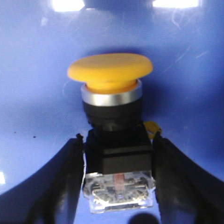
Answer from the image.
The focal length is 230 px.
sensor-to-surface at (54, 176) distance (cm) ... 8.5
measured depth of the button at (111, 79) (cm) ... 9.9
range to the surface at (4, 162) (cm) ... 15.7
